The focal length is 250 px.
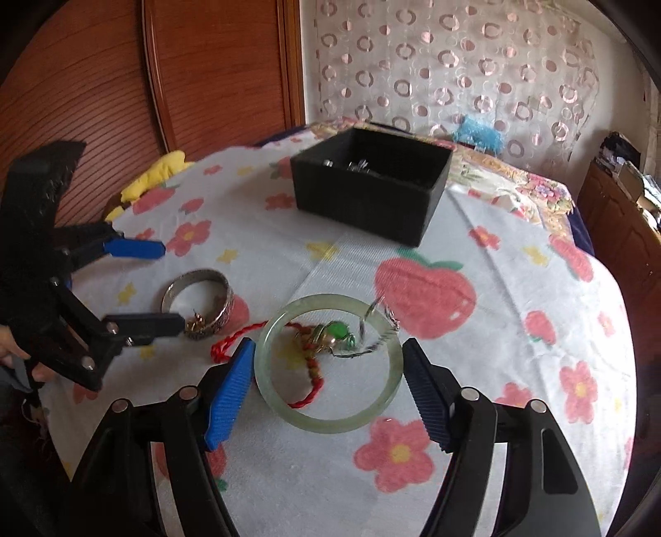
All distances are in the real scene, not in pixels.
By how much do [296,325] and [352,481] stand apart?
10.1 cm

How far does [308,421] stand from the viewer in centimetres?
9.9

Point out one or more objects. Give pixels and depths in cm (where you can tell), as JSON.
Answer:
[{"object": "pale green jade bangle", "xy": [330, 423]}, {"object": "thin silver chain", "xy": [363, 328]}, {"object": "wooden wardrobe", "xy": [186, 83], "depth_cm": 58.9}]

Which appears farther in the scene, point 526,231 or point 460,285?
point 526,231

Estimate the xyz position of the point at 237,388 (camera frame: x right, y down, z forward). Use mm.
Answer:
(-36, 43, 89)

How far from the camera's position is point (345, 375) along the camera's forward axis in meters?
0.139

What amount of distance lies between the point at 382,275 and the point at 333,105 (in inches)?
88.40

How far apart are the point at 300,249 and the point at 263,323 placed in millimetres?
74

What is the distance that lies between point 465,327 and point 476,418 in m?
0.109

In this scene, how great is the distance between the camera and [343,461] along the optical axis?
0.106 metres

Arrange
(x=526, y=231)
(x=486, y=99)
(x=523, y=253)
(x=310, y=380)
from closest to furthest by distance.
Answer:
(x=310, y=380)
(x=523, y=253)
(x=526, y=231)
(x=486, y=99)

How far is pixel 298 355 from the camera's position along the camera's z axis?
14.8 cm

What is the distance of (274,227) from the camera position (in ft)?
0.762

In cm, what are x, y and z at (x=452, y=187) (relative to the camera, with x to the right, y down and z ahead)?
(44.6, -32.9, 80.5)

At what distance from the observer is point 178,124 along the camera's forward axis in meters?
0.660

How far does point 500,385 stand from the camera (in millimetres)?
124

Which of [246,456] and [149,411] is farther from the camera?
[246,456]

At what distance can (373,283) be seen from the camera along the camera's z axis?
0.603 ft
